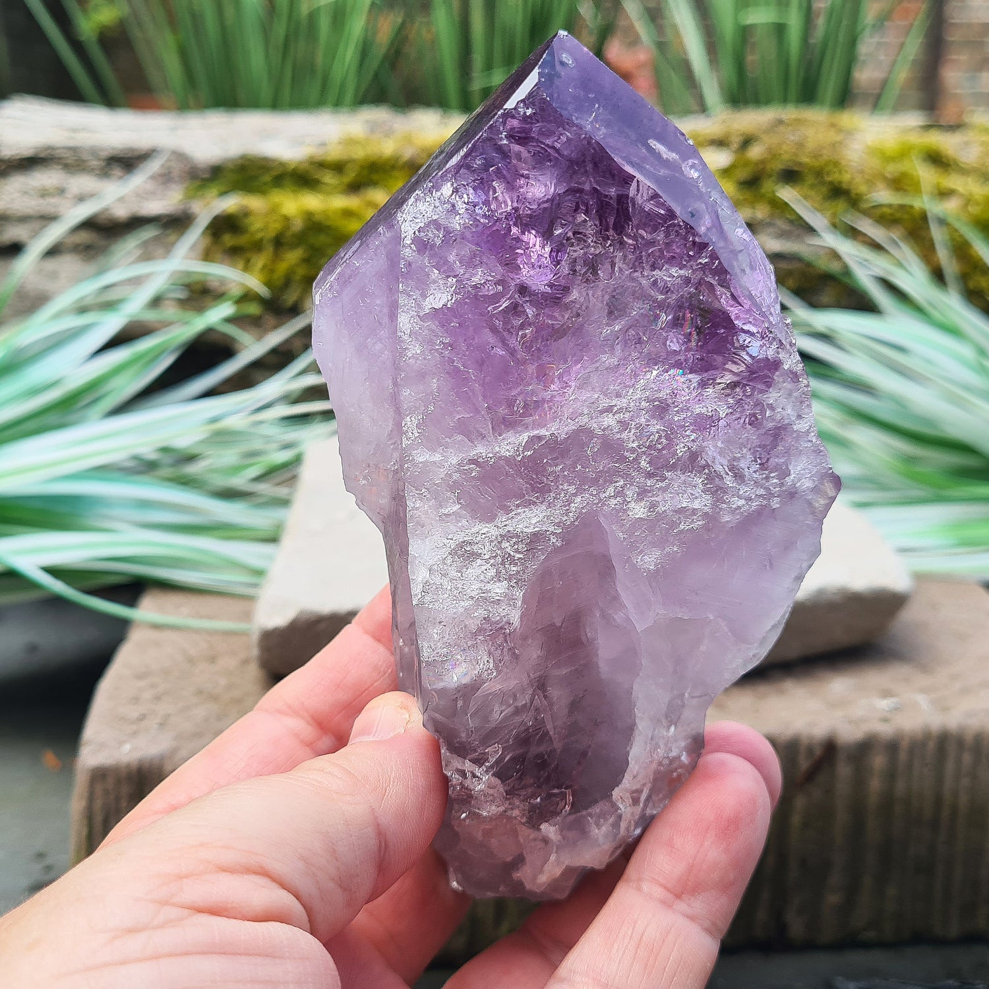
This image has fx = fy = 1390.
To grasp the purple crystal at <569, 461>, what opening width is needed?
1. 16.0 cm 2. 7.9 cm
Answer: 2. 7.9 cm
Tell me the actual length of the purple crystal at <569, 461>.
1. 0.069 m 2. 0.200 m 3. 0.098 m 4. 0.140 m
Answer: 4. 0.140 m
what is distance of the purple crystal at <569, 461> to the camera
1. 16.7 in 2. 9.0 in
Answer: 2. 9.0 in
